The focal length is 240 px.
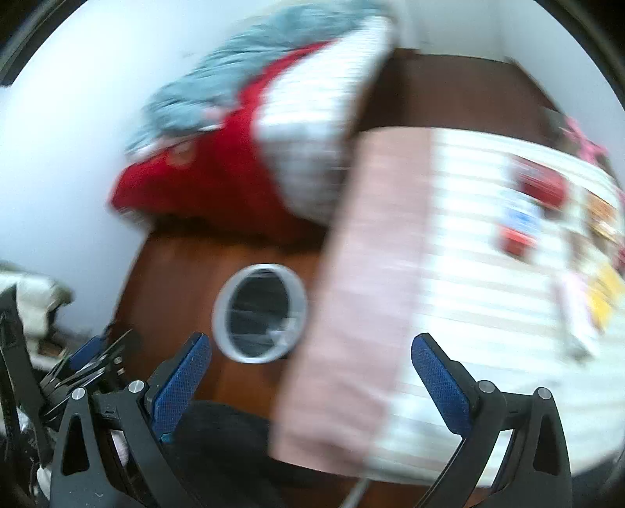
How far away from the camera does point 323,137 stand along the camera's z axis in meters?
0.480

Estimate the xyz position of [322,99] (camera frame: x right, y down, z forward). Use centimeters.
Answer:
(3.0, -40.4, 48.5)

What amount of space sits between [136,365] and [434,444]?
57.95 inches

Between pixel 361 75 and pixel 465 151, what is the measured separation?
1.456 ft

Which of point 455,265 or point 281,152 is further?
point 281,152

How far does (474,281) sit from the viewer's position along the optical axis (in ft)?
0.821

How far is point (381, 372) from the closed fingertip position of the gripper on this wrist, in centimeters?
17.2

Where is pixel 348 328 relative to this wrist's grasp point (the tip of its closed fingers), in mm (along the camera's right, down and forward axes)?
(47, 41, 162)

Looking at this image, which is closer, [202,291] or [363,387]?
[363,387]

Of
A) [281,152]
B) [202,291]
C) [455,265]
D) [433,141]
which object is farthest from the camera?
[202,291]

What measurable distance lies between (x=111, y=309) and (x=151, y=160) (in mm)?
1115

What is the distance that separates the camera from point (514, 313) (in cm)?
21.0

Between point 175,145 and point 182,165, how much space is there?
0.125 m

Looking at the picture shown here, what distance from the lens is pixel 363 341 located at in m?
0.277

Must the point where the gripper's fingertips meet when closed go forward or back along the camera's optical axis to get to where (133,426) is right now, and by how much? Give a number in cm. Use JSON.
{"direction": "back", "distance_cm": 8.6}

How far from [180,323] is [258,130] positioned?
93.5cm

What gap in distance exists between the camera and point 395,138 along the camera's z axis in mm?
404

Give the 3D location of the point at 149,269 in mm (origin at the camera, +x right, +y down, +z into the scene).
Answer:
(-1070, 25, 1348)

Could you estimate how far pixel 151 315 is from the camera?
3.761ft

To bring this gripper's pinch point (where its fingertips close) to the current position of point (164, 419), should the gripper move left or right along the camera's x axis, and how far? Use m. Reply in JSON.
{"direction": "left", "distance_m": 0.051}

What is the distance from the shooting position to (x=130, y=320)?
1228 mm

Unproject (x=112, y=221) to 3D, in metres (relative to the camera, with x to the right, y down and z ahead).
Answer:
(-1.333, -0.302, 1.205)

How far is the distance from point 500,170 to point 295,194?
1.671ft

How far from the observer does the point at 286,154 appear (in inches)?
21.42

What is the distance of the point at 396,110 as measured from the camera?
3.661 feet

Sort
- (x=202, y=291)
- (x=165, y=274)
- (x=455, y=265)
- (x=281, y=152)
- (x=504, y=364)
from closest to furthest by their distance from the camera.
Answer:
(x=504, y=364) < (x=455, y=265) < (x=281, y=152) < (x=202, y=291) < (x=165, y=274)
